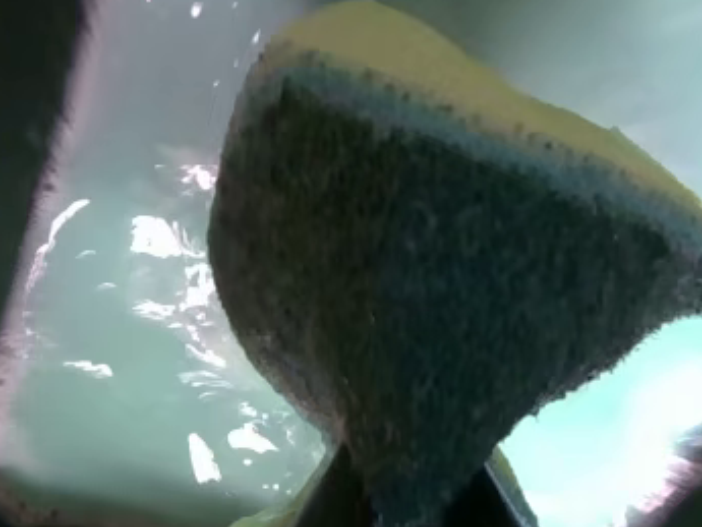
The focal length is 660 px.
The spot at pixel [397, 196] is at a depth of 7.1 centimetres.
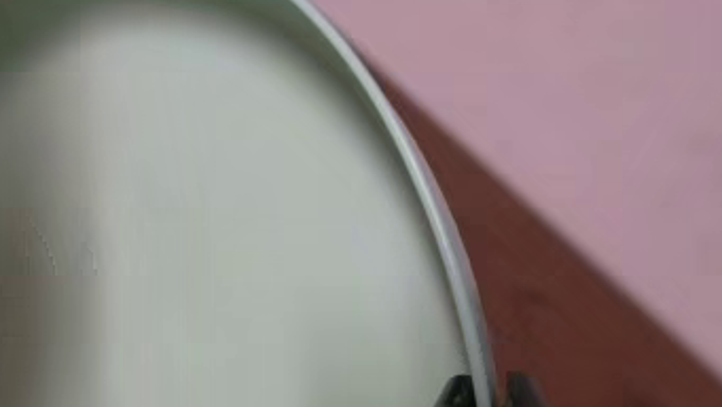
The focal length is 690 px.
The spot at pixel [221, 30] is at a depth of 13.5 centimetres.
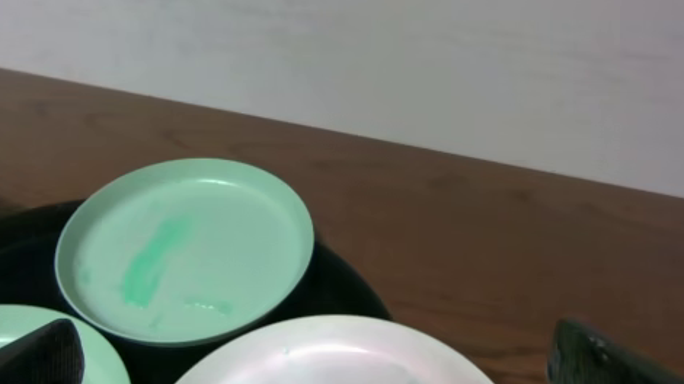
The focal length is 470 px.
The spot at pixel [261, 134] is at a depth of 57.7 centimetres.
